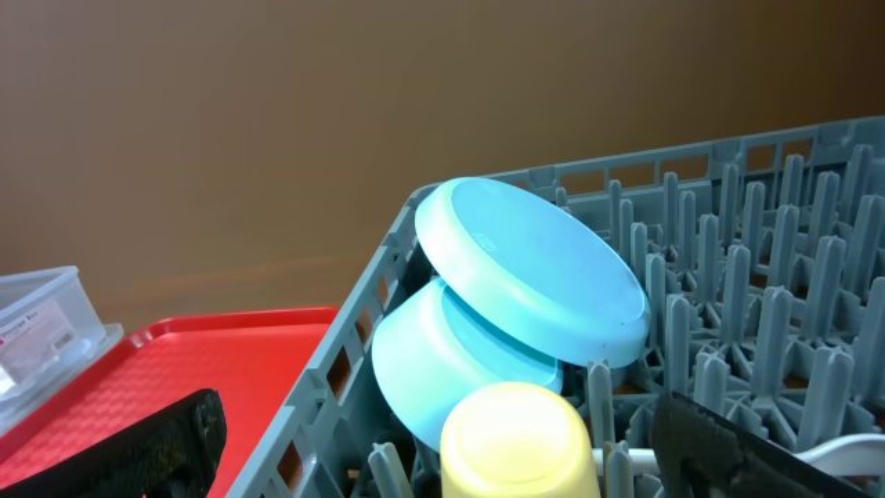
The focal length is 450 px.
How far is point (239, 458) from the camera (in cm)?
34.3
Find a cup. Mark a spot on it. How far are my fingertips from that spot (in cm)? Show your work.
Where the fingertips would meet: pixel (437, 412), depth ≈ 9.5 cm
Cup: pixel (519, 436), depth ≈ 17.0 cm
Ahead = object depth - fingertip depth = 17.0 - 9.5 = 7.5 cm
Right of the fingertips ≈ 3.1 cm
Down from the fingertips ≈ 3.7 cm
Straight-line distance = √(ahead² + right² + down²) = √(7.5² + 3.1² + 3.7²) = 8.9 cm
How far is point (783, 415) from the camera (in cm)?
27.4
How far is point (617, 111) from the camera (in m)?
0.551
